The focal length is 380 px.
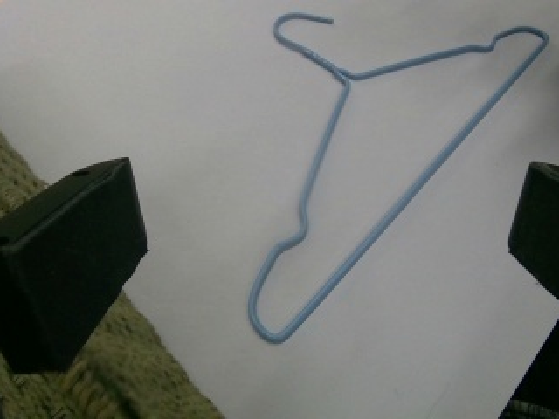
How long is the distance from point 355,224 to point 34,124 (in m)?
0.240

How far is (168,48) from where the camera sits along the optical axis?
33.2 centimetres

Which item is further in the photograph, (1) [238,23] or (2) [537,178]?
(1) [238,23]

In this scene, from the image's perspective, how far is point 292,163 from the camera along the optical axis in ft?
0.899

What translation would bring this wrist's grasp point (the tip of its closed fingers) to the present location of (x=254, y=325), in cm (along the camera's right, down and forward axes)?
(-2.6, 7.0, 10.6)

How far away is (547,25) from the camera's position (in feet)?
1.220

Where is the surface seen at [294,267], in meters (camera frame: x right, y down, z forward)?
(0.009, 0.036, 0.233)

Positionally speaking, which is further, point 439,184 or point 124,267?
point 439,184

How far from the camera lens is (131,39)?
336 mm

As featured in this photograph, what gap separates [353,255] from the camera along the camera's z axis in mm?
238

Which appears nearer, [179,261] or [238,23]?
[179,261]

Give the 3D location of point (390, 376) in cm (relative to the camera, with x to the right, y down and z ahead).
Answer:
(6.1, 9.1, 20.3)

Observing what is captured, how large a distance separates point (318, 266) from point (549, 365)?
0.146 metres

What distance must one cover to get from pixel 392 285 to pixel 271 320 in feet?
0.251

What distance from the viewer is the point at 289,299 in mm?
223

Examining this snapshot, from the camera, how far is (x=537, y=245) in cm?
8.0

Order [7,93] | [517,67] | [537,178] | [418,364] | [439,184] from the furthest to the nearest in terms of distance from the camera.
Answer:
[517,67], [7,93], [439,184], [418,364], [537,178]

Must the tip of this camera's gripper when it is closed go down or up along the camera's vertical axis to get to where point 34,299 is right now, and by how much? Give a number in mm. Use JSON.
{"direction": "down", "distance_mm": 18}

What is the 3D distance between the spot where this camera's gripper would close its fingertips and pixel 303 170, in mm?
165

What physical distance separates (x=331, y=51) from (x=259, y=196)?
0.165 m

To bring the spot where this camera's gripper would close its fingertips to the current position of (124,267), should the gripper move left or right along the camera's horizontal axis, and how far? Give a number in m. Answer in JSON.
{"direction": "left", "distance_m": 0.046}

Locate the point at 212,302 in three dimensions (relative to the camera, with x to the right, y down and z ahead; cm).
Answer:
(-3.8, 5.4, 22.1)

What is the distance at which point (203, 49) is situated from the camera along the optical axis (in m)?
0.333

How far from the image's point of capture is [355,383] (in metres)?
0.201

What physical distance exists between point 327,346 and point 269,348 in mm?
32

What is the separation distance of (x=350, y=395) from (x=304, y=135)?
0.180 m

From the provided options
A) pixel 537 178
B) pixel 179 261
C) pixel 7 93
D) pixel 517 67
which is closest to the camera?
pixel 537 178
